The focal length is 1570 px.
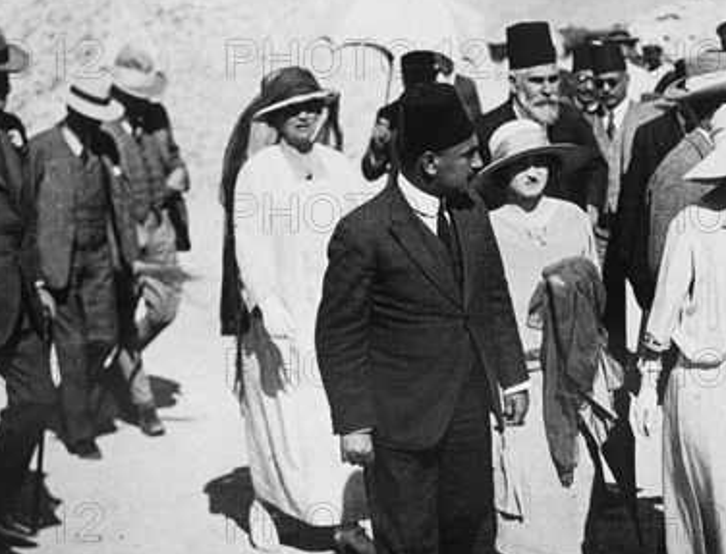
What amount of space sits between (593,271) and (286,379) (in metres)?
1.85

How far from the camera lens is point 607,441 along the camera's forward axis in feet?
23.4

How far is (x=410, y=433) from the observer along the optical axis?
5881mm

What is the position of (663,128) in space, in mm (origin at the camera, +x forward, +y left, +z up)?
(7718, -1477, 732)

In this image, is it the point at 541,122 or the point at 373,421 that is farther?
the point at 541,122

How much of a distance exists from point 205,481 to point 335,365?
12.1 feet

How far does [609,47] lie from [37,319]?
4776 mm

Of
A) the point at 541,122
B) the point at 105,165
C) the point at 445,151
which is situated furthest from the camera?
the point at 105,165

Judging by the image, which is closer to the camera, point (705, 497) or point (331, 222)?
point (705, 497)

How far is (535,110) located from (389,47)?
243 centimetres

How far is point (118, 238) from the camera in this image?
1003 centimetres

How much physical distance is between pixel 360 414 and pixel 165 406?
561cm

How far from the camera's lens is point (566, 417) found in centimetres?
664

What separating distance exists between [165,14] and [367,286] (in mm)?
18783

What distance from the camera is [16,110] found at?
73.8ft

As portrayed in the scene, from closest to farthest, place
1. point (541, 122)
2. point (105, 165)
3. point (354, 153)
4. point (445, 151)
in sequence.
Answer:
1. point (445, 151)
2. point (541, 122)
3. point (105, 165)
4. point (354, 153)

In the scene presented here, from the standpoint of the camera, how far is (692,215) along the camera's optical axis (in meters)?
6.11

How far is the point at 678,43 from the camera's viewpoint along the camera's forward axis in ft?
68.6

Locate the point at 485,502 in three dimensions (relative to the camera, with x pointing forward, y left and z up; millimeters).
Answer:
(6159, -482, -889)

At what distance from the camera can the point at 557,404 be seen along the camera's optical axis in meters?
6.63

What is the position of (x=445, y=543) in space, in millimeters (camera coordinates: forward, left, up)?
(6303, -330, -1074)

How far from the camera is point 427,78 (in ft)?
27.9

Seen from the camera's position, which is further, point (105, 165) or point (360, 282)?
point (105, 165)
